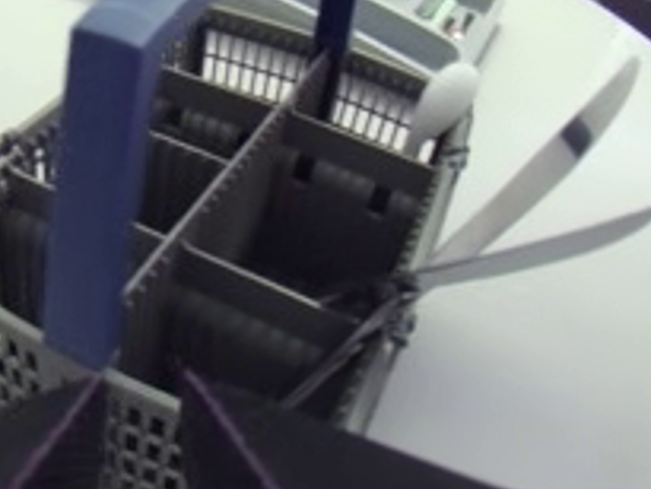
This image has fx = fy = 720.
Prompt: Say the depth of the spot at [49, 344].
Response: The spot at [49, 344] sits about 16.8 centimeters away.

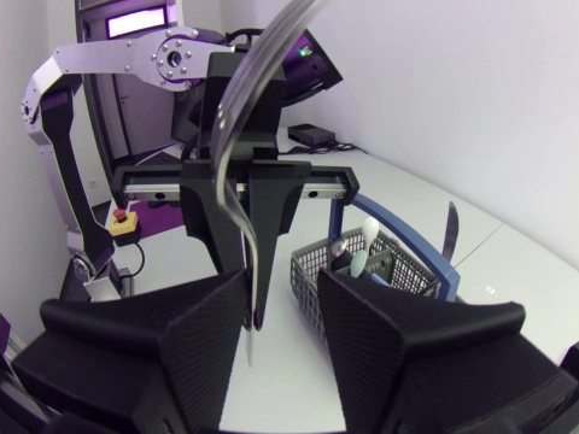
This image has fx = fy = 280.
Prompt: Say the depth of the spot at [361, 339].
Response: The spot at [361, 339] sits about 5.7 centimeters away.

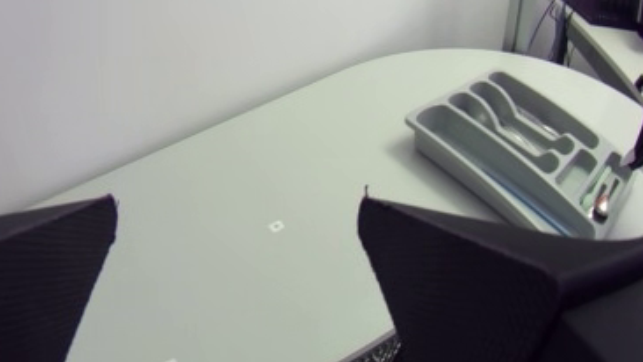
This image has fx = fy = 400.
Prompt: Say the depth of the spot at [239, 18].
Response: The spot at [239, 18] sits about 63.3 centimeters away.

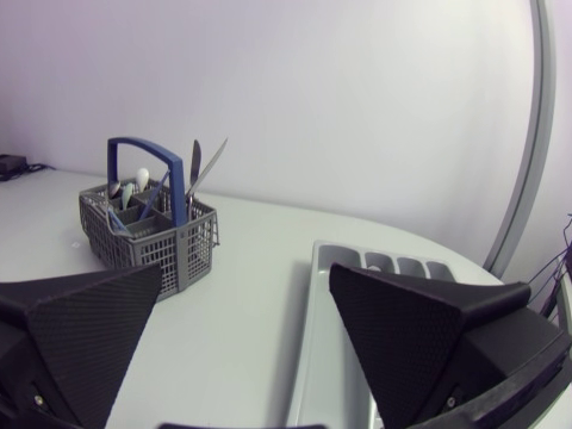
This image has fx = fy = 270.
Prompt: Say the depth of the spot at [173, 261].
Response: The spot at [173, 261] sits about 35.1 centimeters away.

